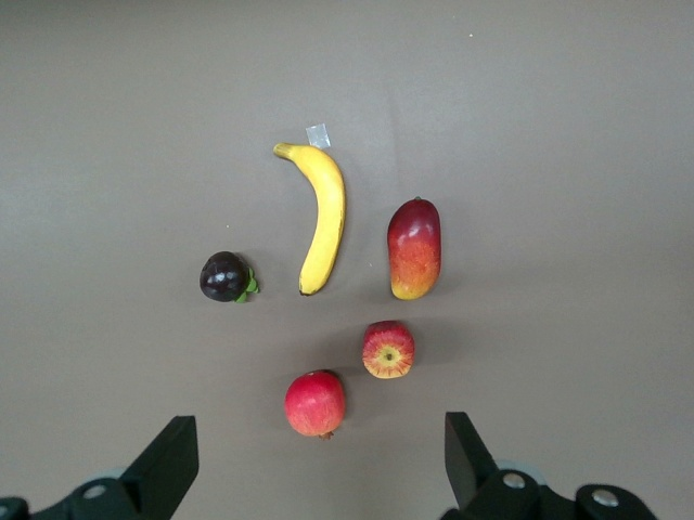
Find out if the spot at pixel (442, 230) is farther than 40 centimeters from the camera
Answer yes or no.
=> yes
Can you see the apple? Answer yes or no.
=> yes
